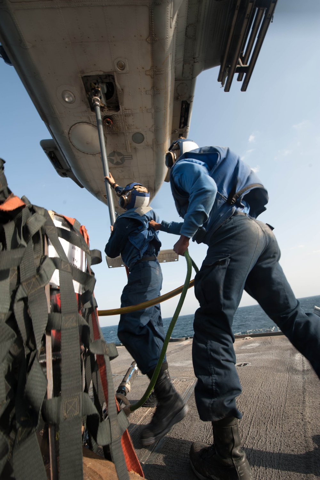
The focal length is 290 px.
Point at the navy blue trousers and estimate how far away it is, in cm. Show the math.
Pixel: (146, 319)
Opposite edges: (142, 372), (143, 262)
Span in the image = √((143 − 142)² + (372 − 262)²) = 110 px
Physical span ≈ 75.5 cm
Depth = focal length × physical span ÷ span in the image = 290 × 75.5 ÷ 110 = 199.0 cm
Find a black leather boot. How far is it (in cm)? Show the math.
Pixel: (164, 410)
Opposite edges: (153, 442), (167, 370)
Span in the image = √((167 − 153)² + (442 − 370)²) = 73 px
Physical span ≈ 41.7 cm
Depth = focal length × physical span ÷ span in the image = 290 × 41.7 ÷ 73 = 165.7 cm
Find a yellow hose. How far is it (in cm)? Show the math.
Pixel: (145, 303)
Opposite edges: (100, 316), (193, 285)
Span in the image = √((193 − 100)² + (316 − 285)²) = 98 px
Physical span ≈ 65.5 cm
Depth = focal length × physical span ÷ span in the image = 290 × 65.5 ÷ 98 = 193.8 cm
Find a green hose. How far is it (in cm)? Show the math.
Pixel: (168, 332)
Opposite edges: (132, 411), (193, 261)
Span in the image = √((193 − 132)² + (411 − 261)²) = 162 px
Physical span ≈ 90.1 cm
Depth = focal length × physical span ÷ span in the image = 290 × 90.1 ÷ 162 = 161.3 cm
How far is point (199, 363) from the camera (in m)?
1.290
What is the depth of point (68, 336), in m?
1.001
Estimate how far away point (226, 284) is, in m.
1.366
